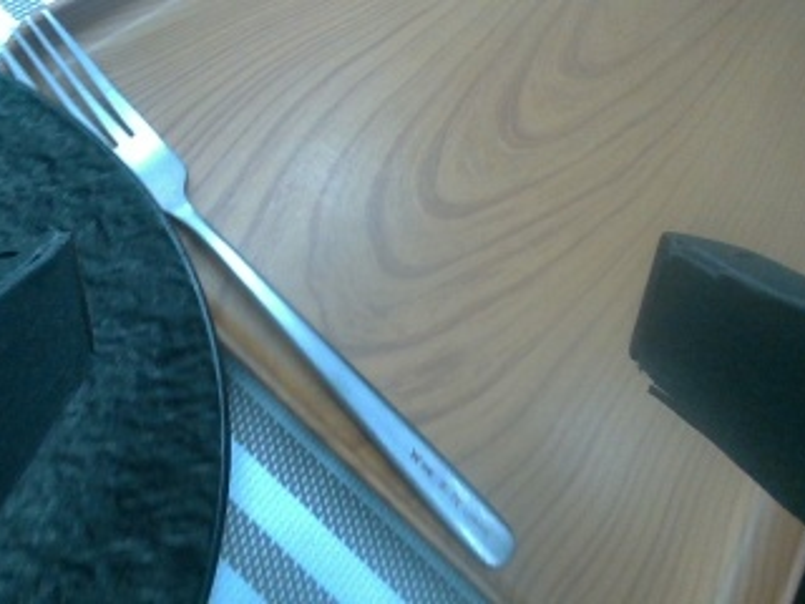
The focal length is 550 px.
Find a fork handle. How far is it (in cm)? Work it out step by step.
Location: (451, 497)
Edge pixels: (183, 210), (508, 557)
Size in pixels = √((508 − 183)² + (557 − 210)²) = 475 px
True size ≈ 12.8 cm
Depth = focal length × true size ÷ size in pixels = 550 × 12.8 ÷ 475 = 14.8 cm
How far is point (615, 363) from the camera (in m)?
0.173
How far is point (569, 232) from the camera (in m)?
0.185
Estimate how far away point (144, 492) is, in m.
0.117
